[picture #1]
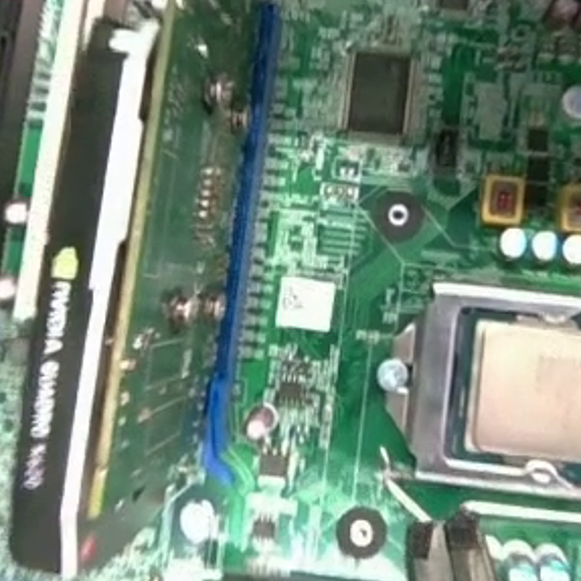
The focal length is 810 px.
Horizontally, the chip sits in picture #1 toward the right.
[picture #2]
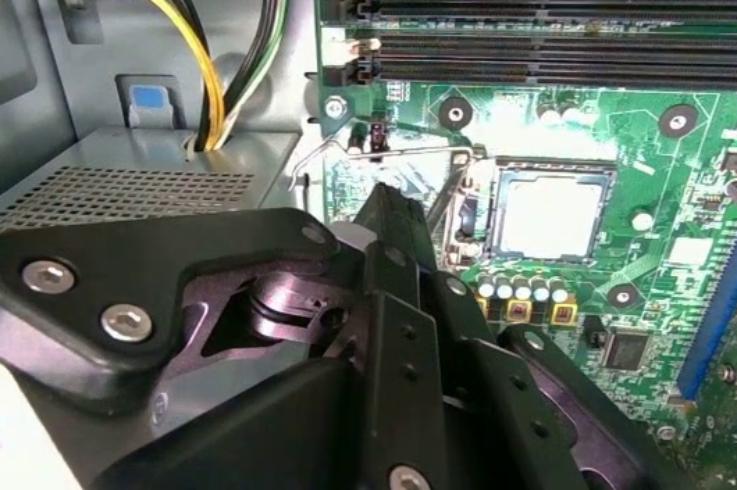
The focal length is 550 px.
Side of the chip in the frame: right.
